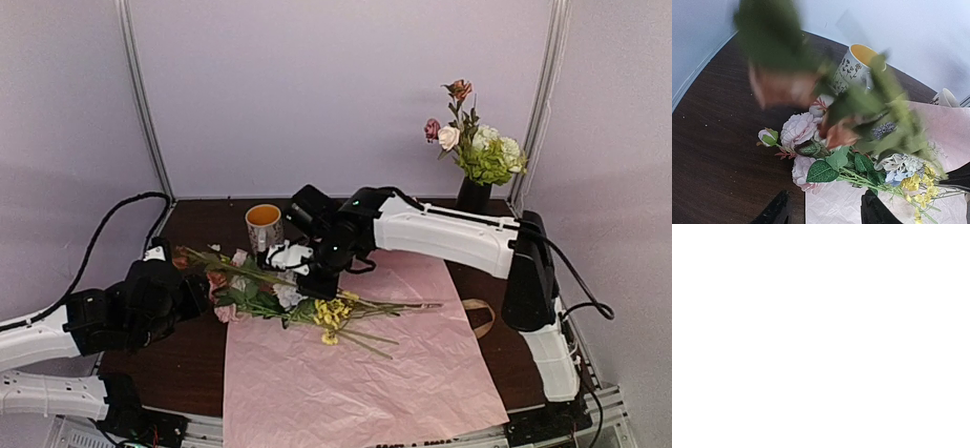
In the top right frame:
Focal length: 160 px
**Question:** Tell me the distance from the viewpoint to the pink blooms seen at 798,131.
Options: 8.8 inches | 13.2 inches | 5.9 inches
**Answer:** 8.8 inches

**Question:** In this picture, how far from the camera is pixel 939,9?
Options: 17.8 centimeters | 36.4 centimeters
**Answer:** 36.4 centimeters

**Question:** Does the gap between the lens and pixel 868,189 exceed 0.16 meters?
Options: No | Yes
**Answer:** Yes

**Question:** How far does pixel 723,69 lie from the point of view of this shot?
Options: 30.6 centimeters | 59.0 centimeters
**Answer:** 30.6 centimeters

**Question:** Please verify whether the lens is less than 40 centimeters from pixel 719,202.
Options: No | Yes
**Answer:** Yes

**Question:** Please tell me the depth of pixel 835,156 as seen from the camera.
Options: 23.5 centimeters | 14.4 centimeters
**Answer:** 23.5 centimeters

